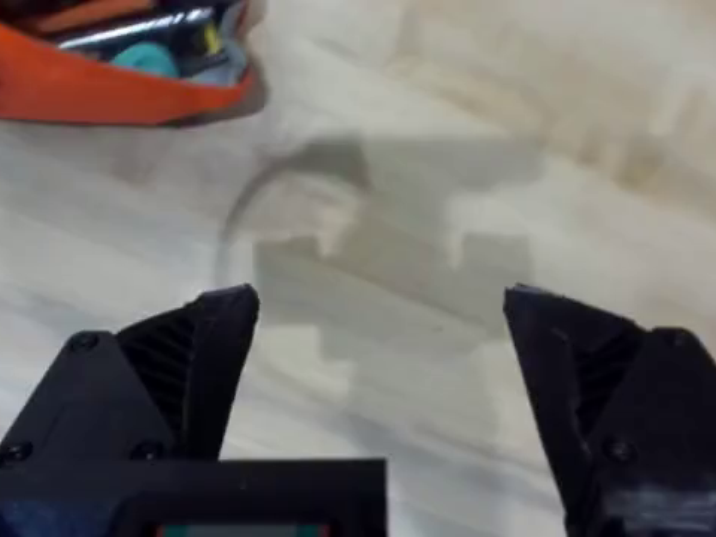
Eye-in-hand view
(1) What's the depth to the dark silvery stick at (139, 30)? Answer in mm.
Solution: The dark silvery stick at (139, 30) sits about 303 mm away.
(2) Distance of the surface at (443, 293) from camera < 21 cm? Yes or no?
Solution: No
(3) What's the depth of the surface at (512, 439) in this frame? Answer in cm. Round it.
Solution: 41 cm.
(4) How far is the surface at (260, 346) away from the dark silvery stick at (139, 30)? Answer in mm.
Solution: Approximately 209 mm.
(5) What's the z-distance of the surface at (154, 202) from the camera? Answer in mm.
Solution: Somewhere near 363 mm.
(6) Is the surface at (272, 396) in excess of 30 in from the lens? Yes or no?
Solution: No
